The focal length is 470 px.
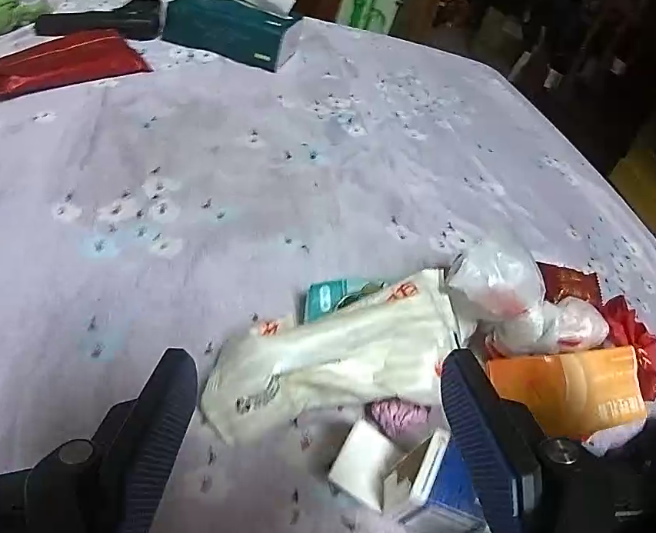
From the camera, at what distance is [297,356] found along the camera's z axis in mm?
192

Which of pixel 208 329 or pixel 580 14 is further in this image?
pixel 580 14

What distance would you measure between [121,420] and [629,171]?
2485mm

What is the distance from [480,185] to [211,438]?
0.34m

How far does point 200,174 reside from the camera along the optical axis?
327 millimetres

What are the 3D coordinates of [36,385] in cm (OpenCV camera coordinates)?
(-13.6, 5.8, 18.7)

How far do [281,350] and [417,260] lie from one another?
166 mm

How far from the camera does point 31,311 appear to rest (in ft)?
0.69

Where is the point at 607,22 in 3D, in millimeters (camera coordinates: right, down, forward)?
(2002, -1687, 2602)

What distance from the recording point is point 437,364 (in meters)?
0.21

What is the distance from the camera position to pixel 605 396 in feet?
0.73

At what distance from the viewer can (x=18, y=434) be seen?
0.549ft

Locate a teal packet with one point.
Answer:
(335,296)

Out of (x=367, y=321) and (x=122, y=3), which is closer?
(x=367, y=321)

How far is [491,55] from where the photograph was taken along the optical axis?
11.157ft

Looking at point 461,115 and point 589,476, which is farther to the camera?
point 461,115

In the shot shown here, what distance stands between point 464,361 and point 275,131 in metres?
0.33

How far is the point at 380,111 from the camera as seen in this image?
0.49m
